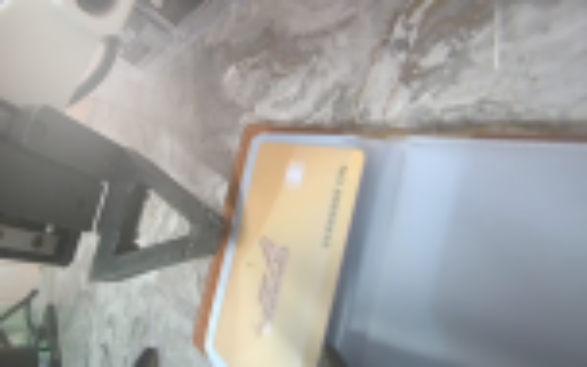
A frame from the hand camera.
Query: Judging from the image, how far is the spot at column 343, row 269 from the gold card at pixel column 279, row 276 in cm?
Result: 2.7
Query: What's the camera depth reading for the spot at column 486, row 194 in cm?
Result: 9.2
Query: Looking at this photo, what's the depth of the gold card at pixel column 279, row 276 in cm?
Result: 12.2
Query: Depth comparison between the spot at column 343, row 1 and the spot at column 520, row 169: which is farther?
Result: spot at column 343, row 1
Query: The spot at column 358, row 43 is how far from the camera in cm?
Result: 13.1
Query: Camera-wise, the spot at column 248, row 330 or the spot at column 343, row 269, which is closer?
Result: spot at column 343, row 269
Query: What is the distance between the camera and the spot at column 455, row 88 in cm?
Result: 10.3
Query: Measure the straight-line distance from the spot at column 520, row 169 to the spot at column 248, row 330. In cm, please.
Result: 9.8
